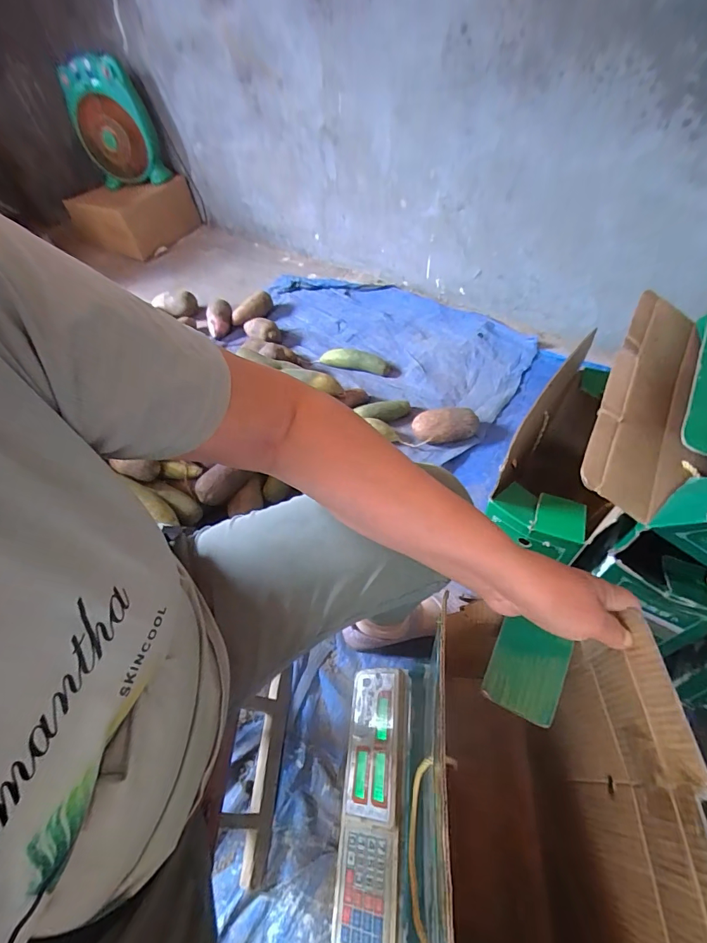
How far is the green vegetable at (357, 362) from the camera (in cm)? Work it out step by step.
Edges: (320, 357), (396, 370)
Physical span ~ 21.6 cm
Span in pixels = sqrt((396 - 320)**2 + (370 - 357)**2) = 77 px
Focal length ~ 410 px
Depth = focal length * physical span / span in pixels = 410 * 21.6 / 77 = 115.0 cm
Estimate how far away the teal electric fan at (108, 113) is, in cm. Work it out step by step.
Edges: (82, 54), (140, 184)
Physical span ~ 42.4 cm
Span in pixels = sqrt((140 - 82)**2 + (184 - 54)**2) = 142 px
Depth = focal length * physical span / span in pixels = 410 * 42.4 / 142 = 122.4 cm
